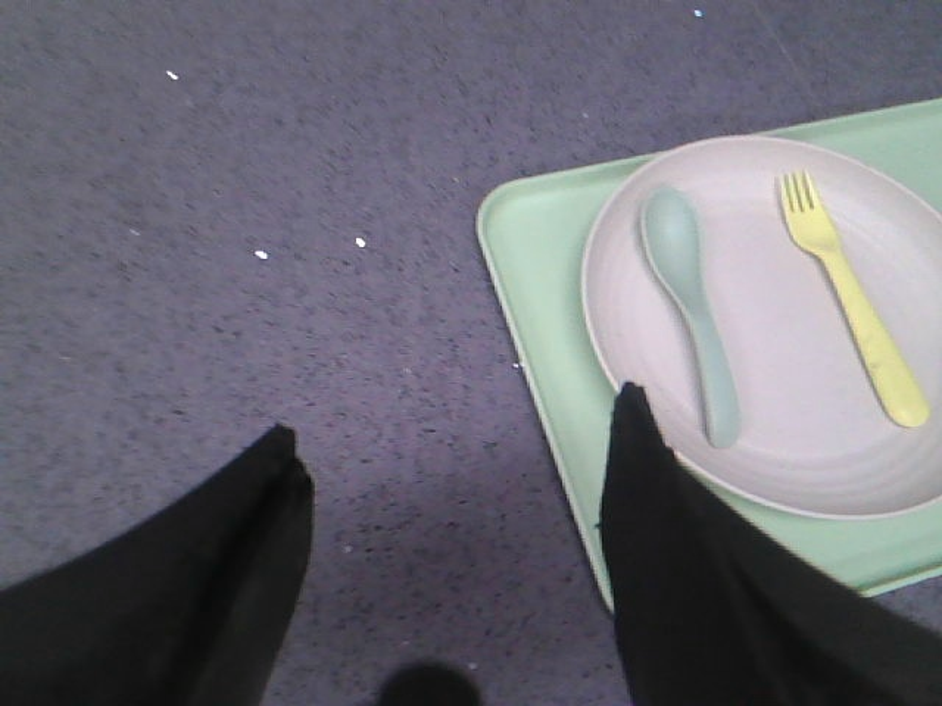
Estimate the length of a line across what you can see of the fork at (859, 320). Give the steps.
True size ≈ 16.2 cm
Edges: (784, 175), (914, 425)
Size in pixels = √((914 − 784)² + (425 − 175)²) = 282 px
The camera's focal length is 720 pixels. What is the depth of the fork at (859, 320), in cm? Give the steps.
Depth = focal length × true size ÷ size in pixels = 720 × 16.2 ÷ 282 = 41.4 cm
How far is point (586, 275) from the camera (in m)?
0.382
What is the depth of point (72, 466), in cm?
35.7
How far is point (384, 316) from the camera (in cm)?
40.3
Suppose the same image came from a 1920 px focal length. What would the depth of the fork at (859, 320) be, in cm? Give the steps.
Depth = focal length × true size ÷ size in pixels = 1920 × 16.2 ÷ 282 = 110.3 cm
